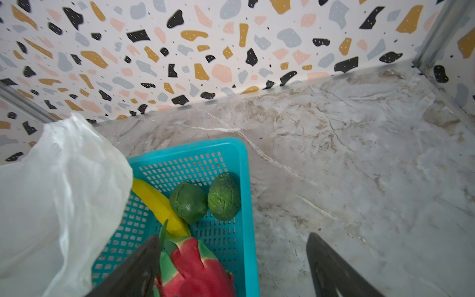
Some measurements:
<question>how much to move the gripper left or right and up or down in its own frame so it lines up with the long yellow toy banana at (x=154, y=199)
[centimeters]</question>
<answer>Move 15.4 cm left and 14.6 cm down.</answer>
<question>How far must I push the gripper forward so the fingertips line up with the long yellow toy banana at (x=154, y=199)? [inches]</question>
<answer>7.4 in forward.</answer>
